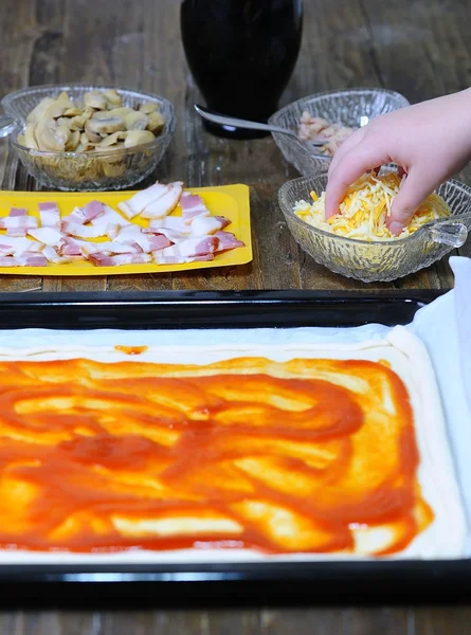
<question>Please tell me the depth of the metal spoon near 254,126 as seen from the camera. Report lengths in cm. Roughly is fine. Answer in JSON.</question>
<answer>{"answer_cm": 106}</answer>
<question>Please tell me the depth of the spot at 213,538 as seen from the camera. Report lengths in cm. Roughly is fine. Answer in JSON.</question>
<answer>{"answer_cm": 73}</answer>
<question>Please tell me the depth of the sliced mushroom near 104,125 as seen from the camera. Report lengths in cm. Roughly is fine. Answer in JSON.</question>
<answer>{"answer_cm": 105}</answer>
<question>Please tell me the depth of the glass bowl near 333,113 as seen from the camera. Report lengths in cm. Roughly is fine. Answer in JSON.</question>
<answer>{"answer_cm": 115}</answer>
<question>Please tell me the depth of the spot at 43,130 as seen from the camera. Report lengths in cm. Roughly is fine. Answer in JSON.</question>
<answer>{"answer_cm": 105}</answer>
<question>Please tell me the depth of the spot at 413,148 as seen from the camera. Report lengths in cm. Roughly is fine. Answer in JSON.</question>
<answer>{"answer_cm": 89}</answer>
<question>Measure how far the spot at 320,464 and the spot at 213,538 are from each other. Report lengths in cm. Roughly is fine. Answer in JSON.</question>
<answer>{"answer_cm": 8}</answer>
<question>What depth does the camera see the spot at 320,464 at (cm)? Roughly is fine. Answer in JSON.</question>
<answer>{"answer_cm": 78}</answer>
